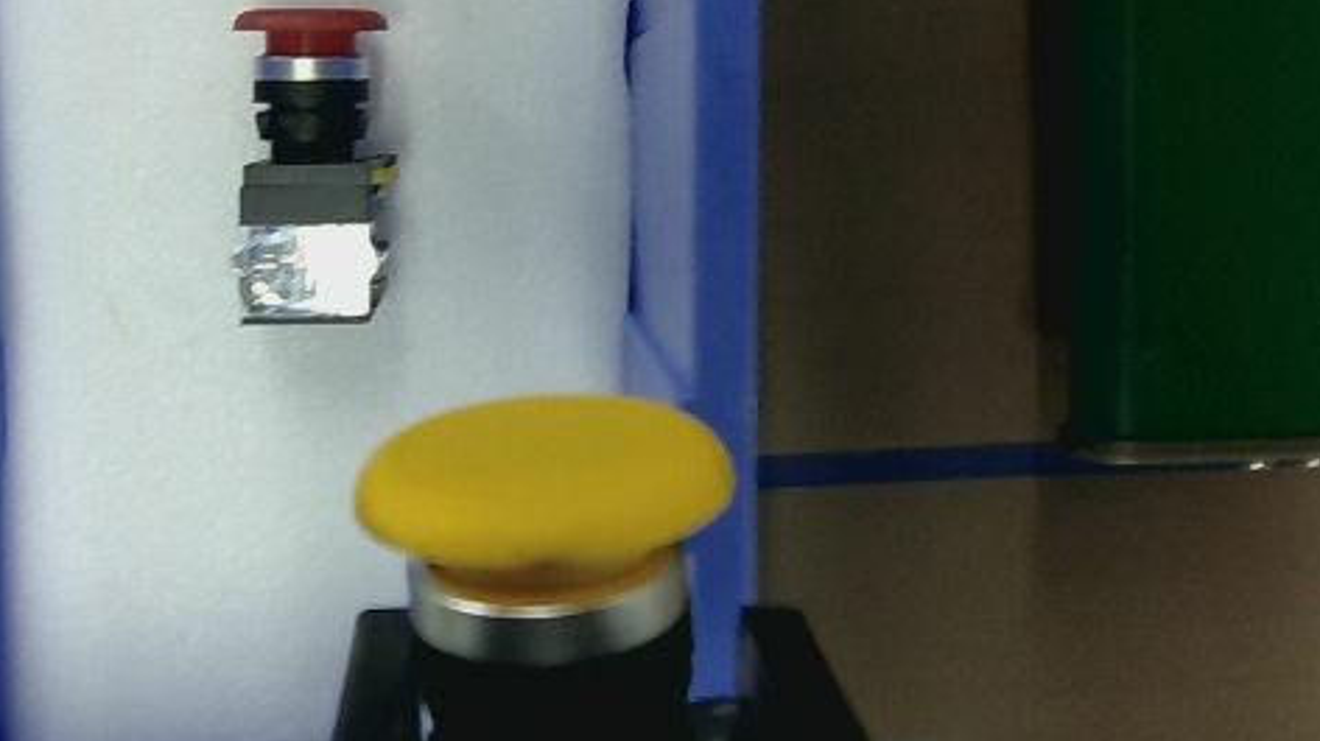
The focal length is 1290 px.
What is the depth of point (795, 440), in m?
0.377
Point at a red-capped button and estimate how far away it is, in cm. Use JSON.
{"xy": [306, 32], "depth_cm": 32.6}
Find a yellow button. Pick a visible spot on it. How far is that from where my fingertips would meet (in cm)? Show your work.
Where the fingertips would meet: pixel (597, 681), depth ≈ 16.0 cm
Yellow button: pixel (560, 490), depth ≈ 14.6 cm
Forward = object depth − fingertip depth = 14.6 − 16.0 = -1.4 cm
Right of the fingertips ≈ -0.5 cm
Down from the fingertips ≈ -2.7 cm
Total distance = √(forward² + right² + down²) = √((-1.4)² + (-0.5)² + (-2.7)²) = 3.1 cm
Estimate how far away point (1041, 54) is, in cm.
36.6
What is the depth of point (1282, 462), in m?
0.316
